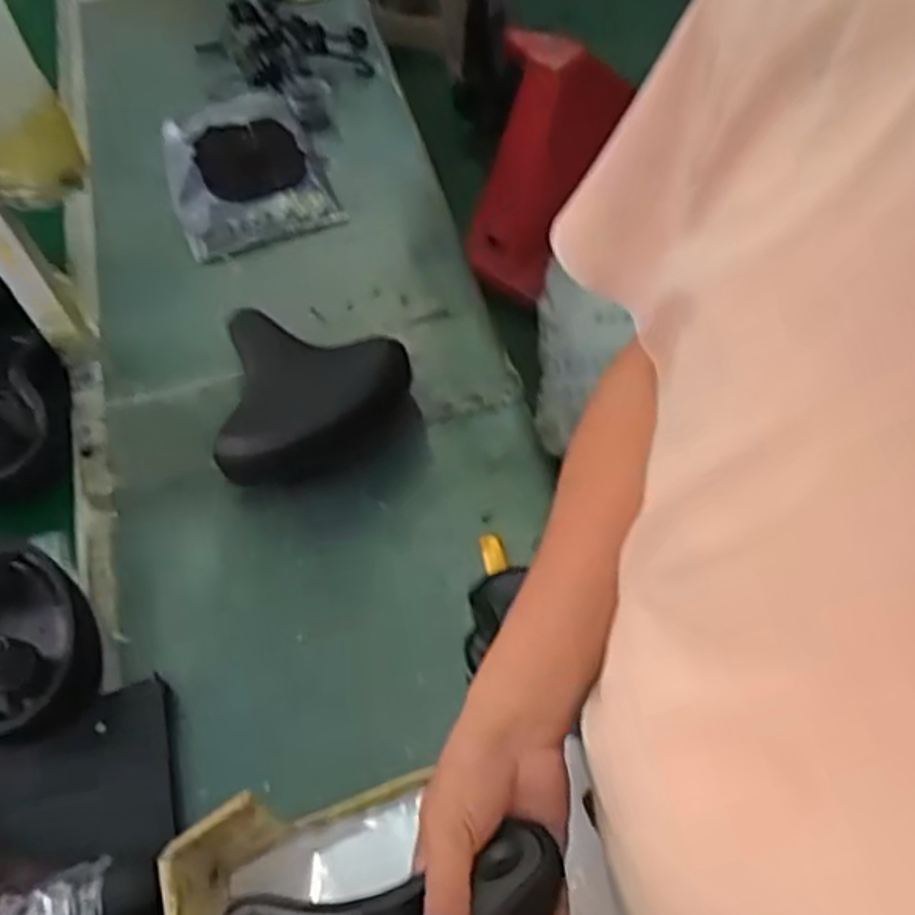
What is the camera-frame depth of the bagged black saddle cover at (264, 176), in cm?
127.5
